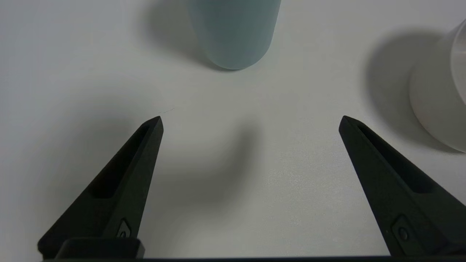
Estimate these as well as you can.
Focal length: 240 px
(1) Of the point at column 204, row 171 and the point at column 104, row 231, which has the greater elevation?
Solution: The point at column 104, row 231
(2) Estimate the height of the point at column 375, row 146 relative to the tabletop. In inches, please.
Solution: ~4.5 in
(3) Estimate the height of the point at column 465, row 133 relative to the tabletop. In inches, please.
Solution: ~1.8 in
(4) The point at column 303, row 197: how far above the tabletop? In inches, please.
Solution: ~0.0 in
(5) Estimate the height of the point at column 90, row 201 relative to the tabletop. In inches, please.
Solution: ~5.4 in
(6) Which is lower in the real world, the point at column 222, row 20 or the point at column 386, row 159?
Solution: The point at column 222, row 20
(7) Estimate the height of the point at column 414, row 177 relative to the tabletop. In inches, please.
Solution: ~5.0 in
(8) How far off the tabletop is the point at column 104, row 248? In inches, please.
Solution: ~5.9 in
